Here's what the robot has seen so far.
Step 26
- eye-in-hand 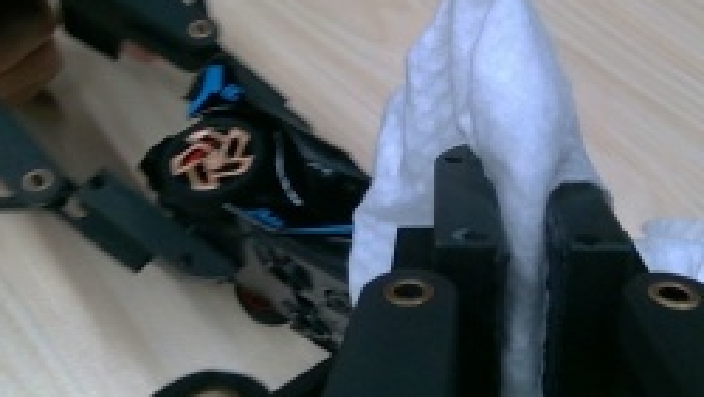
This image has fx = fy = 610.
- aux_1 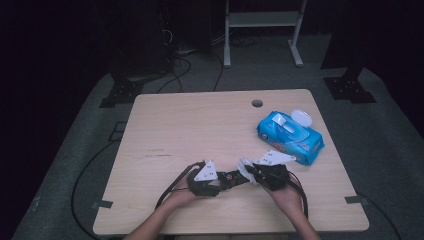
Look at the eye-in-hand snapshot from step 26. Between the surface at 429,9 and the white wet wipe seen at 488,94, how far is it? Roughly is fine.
174 mm

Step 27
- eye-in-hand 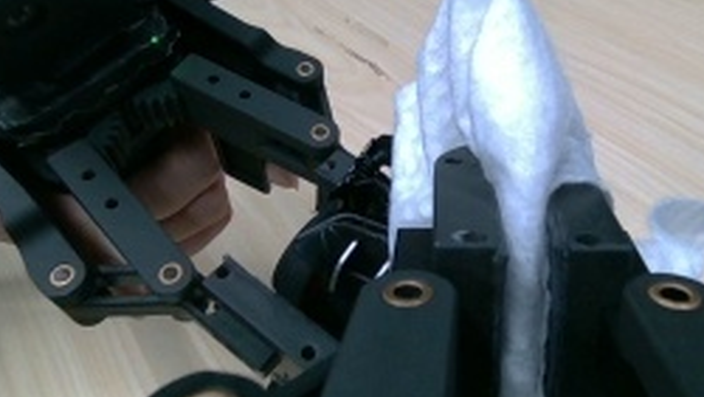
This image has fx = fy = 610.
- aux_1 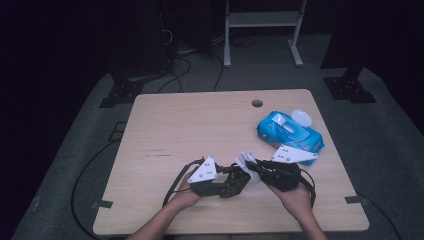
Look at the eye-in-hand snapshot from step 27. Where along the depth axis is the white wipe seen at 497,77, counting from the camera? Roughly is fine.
91 mm

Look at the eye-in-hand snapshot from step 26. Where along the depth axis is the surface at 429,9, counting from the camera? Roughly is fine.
253 mm

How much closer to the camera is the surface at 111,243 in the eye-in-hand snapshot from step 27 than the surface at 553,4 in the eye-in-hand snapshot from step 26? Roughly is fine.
93 mm

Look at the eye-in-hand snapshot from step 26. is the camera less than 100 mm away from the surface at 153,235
No

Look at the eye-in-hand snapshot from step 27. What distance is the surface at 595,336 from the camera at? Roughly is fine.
74 mm

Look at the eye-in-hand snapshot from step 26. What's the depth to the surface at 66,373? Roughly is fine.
180 mm

